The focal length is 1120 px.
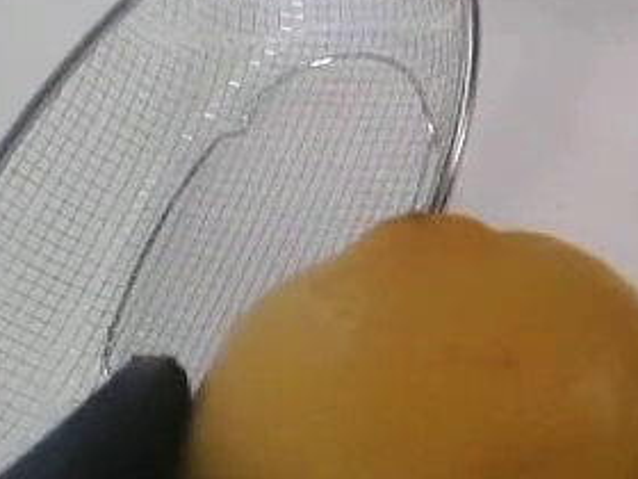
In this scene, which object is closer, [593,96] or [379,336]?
[379,336]

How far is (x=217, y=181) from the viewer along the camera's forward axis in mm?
498

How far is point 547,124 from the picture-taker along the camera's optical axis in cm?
44.7

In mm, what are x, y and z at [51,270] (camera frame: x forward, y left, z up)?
(484, 110, -12)

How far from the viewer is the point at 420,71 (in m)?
0.477

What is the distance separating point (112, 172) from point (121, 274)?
0.046 m

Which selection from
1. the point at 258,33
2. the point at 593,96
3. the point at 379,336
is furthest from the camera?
the point at 258,33

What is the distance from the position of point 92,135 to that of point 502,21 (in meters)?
0.185

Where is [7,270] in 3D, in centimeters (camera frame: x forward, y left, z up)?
(47.3, 12.4, -1.1)

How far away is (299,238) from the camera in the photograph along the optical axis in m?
0.462

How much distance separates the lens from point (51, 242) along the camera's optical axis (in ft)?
1.595

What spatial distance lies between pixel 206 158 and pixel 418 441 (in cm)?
41.8

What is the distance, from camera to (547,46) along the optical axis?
468 millimetres

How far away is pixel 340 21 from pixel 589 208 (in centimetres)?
15.0

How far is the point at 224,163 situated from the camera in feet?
1.646

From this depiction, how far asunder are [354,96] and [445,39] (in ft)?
0.169

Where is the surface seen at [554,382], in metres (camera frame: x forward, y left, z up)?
(0.099, -0.021, -0.013)

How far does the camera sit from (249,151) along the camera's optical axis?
1.639 feet

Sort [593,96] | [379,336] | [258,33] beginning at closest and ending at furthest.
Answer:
[379,336]
[593,96]
[258,33]

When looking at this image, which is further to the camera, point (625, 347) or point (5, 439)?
point (5, 439)

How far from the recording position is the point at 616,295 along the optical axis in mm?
109

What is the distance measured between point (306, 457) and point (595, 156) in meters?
0.351
